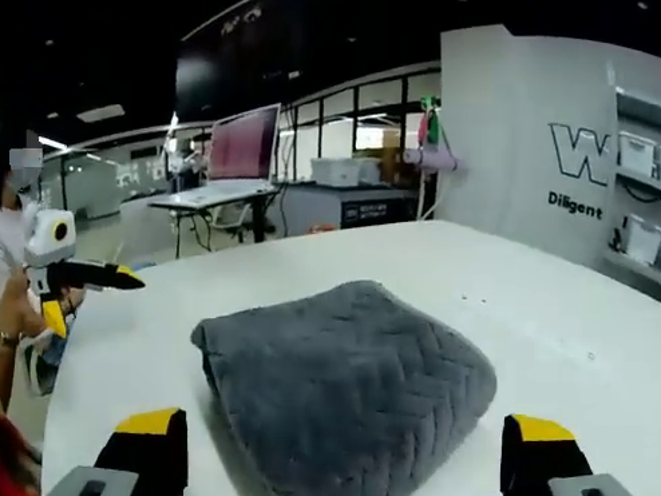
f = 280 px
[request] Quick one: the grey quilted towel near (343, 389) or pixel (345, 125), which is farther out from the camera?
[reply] Pixel (345, 125).
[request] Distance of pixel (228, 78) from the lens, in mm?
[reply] 701 millimetres.
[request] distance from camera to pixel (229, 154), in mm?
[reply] 853 millimetres.
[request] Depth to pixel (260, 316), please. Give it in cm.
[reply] 21.4 centimetres.
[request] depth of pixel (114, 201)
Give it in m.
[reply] 4.718 metres.
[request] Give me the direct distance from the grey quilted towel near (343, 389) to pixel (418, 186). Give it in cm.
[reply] 278.1 centimetres.
